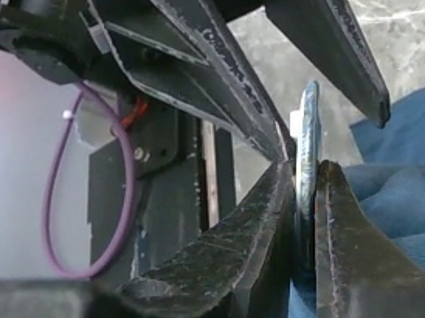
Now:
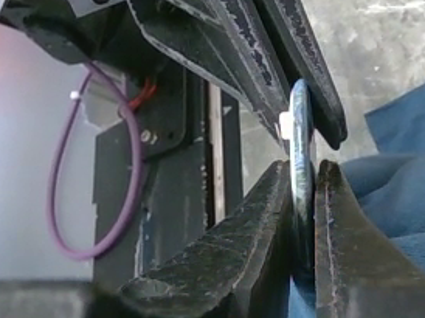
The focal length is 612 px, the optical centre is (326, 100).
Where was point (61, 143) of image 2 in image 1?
[54, 163]
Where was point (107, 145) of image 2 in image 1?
[101, 163]
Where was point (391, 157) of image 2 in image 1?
[380, 166]
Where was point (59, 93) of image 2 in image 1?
[51, 114]
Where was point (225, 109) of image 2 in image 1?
[217, 124]
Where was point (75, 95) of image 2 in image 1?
[67, 114]
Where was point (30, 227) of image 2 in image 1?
[25, 248]
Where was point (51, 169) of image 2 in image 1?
[46, 190]
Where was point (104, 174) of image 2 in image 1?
[98, 193]
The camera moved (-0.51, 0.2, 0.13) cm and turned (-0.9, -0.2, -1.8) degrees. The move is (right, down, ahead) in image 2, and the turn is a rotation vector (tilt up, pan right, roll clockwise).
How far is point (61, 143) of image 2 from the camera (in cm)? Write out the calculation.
In image 1: (54, 163)
Lens distortion: small
Without the rotation = (54, 163) rotated by (0.9, 0.2, 1.8) degrees = (55, 145)
Parallax in x = 55 - 61 = -6 px, too small to triangulate
Estimated depth ≈ 56.6 cm
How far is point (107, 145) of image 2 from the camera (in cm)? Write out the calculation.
In image 1: (101, 163)
Lens distortion: small
Without the rotation = (101, 163) rotated by (0.9, 0.2, 1.8) degrees = (102, 146)
Parallax in x = 102 - 107 = -5 px, too small to triangulate
Estimated depth ≈ 52.8 cm
